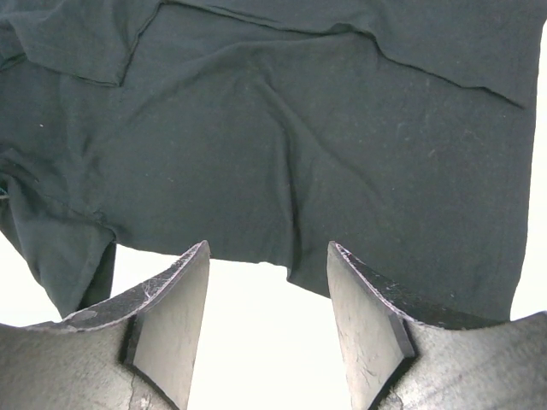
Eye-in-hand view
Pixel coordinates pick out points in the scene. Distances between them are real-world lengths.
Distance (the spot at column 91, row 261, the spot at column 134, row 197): 7.1 cm.
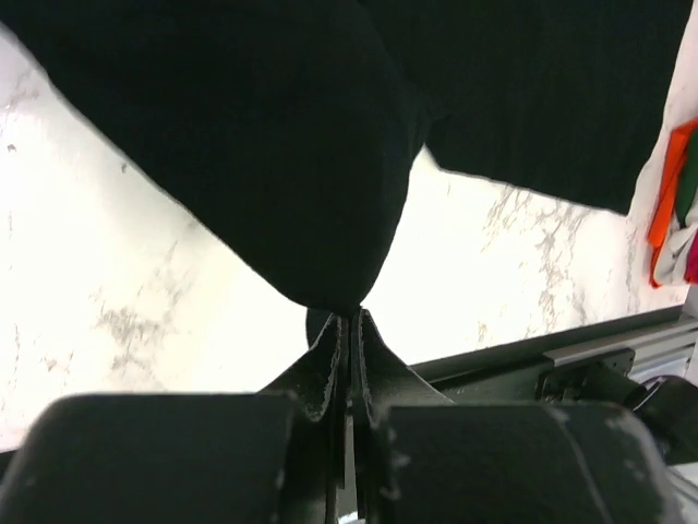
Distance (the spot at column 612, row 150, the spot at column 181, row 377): 48.8 cm.
